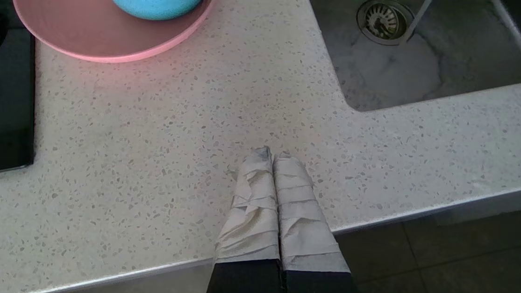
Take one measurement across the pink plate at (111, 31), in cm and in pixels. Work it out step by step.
Physical span ≈ 14.8 cm
Endpoints: (30, 31), (194, 31)
Span in pixels = 194 - 30 = 164 px
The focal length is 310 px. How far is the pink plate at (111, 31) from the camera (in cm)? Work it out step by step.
Distance = focal length · physical span / span in pixels = 310 · 14.8 / 164 = 28.0 cm
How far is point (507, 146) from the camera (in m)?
0.28
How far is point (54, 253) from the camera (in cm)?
25.0
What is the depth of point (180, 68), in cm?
30.1
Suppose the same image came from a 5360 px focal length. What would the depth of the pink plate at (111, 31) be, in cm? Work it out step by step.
Distance = focal length · physical span / span in pixels = 5360 · 14.8 / 164 = 483.7 cm
